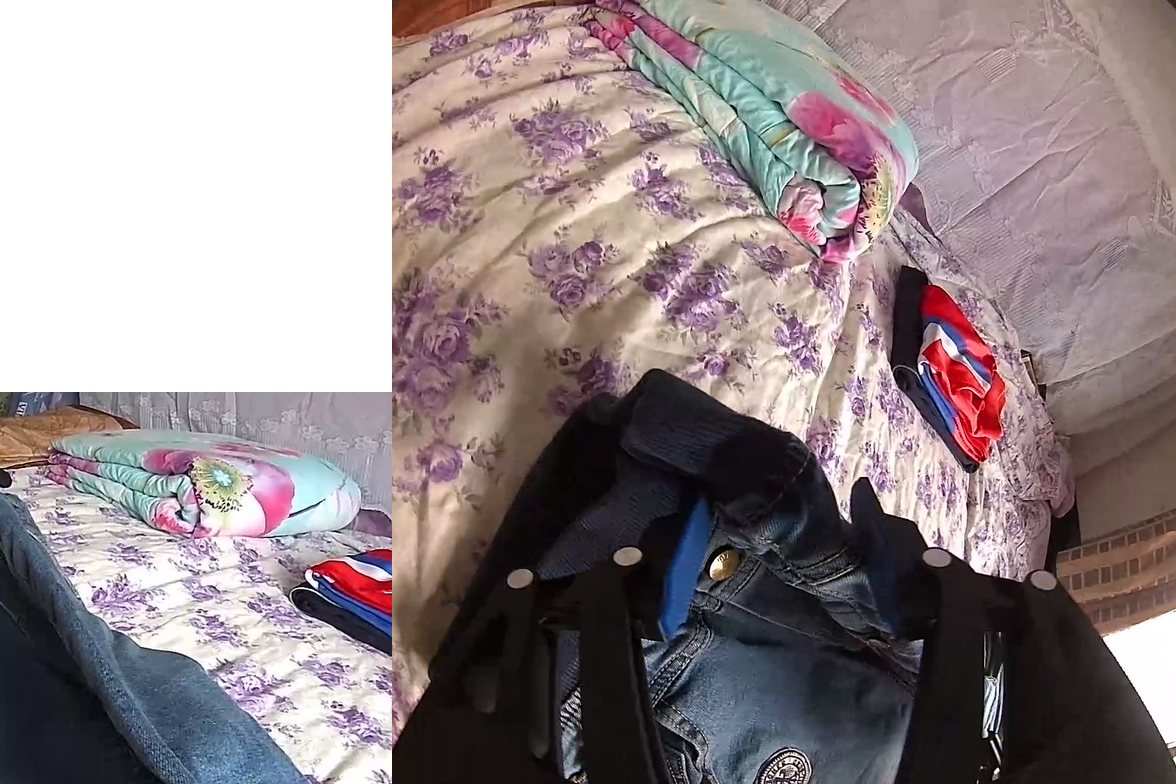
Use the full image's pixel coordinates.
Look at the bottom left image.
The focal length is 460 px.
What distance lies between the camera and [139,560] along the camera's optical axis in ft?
1.64

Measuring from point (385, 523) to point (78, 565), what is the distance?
630 mm

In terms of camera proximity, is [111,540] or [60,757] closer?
[60,757]

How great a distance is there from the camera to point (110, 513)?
2.197 ft

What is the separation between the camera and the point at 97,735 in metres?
0.23

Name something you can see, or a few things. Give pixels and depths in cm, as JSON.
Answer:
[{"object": "folded flower blanket", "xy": [207, 481], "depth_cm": 59.6}]

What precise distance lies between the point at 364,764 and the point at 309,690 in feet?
0.29

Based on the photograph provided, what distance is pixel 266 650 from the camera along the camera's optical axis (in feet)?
1.32

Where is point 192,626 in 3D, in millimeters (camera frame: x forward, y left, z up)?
(412, 3, -35)

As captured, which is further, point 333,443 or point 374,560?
point 333,443

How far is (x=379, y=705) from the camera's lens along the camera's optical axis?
353 mm

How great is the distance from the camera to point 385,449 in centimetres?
81.3

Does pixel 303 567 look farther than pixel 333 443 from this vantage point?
No

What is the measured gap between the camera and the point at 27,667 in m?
0.28

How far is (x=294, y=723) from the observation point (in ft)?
1.00

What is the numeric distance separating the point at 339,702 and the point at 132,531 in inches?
14.19

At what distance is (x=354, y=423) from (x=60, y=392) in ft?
3.34

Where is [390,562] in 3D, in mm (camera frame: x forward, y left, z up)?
(542, -241, 40)
